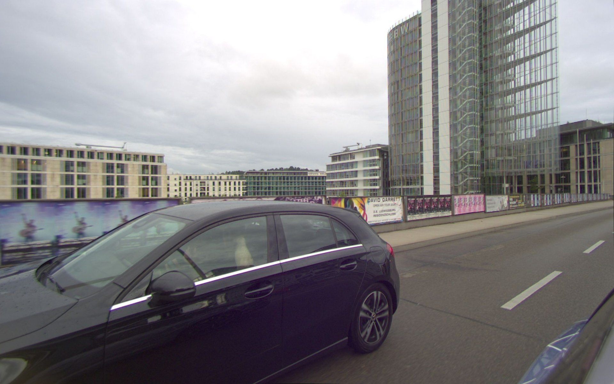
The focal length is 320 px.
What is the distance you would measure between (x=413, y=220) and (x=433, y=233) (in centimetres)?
182

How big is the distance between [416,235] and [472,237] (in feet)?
6.90

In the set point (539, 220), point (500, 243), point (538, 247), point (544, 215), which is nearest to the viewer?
point (538, 247)

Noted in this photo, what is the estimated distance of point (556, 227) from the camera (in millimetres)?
13213

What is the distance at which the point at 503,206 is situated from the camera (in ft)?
59.9

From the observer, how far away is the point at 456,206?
46.2 ft

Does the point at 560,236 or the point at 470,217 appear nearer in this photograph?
the point at 560,236

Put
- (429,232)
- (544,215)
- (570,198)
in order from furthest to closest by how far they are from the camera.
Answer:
(570,198) → (544,215) → (429,232)

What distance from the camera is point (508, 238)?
10.0 m

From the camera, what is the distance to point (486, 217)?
16048mm

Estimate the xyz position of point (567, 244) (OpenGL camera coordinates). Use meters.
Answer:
(7.53, -1.53, -9.05)

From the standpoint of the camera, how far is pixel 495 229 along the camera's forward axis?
12.3 m

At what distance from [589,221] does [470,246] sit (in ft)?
38.6

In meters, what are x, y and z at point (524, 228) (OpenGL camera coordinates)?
(8.85, -1.52, -12.66)

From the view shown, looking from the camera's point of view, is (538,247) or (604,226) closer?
(538,247)

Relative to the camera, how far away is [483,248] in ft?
27.0

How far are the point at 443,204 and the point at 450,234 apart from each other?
3.58 m

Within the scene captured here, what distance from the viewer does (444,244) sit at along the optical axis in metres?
8.78

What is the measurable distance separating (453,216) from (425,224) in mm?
2646

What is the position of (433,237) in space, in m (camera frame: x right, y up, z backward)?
(3.81, -1.39, -9.28)

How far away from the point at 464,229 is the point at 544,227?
473 cm

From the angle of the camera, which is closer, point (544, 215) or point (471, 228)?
point (471, 228)

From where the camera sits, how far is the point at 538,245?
8811 mm
